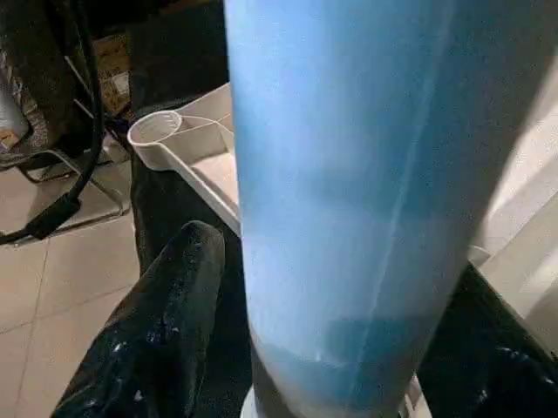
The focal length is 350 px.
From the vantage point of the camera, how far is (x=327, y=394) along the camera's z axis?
0.072m

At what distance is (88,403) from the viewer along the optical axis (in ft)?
0.174

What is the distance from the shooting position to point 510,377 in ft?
0.191

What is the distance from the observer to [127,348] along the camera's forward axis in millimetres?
57

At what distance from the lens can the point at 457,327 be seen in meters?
0.067

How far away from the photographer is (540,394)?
0.056 m

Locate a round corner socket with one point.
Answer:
(161, 130)
